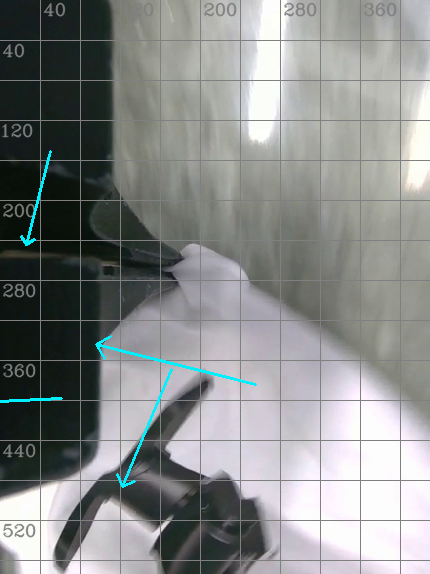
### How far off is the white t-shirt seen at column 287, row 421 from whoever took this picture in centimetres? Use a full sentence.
The white t-shirt seen at column 287, row 421 has a depth from the camera of 16.7 centimetres.

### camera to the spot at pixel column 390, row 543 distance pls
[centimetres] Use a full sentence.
The camera sees the spot at pixel column 390, row 543 at a depth of 16.1 centimetres.

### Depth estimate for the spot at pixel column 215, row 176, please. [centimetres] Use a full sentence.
The range from the camera to the spot at pixel column 215, row 176 is 15.4 centimetres.

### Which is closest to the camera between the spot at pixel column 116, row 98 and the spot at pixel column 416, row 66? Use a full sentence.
Of the spot at pixel column 116, row 98 and the spot at pixel column 416, row 66, nearest the camera position is the spot at pixel column 416, row 66.

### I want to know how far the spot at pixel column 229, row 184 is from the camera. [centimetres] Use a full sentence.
In this image, the depth of the spot at pixel column 229, row 184 is roughly 15.3 centimetres.

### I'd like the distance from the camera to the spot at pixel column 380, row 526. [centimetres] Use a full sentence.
In camera coordinates, the spot at pixel column 380, row 526 has a depth of 16.1 centimetres.

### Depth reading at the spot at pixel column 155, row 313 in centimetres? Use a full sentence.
The distance between the lens and the spot at pixel column 155, row 313 is 17.3 centimetres.

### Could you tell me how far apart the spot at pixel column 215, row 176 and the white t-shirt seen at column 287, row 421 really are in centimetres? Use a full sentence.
Taking depth into account, the spot at pixel column 215, row 176 and the white t-shirt seen at column 287, row 421 are 11.9 centimetres apart.

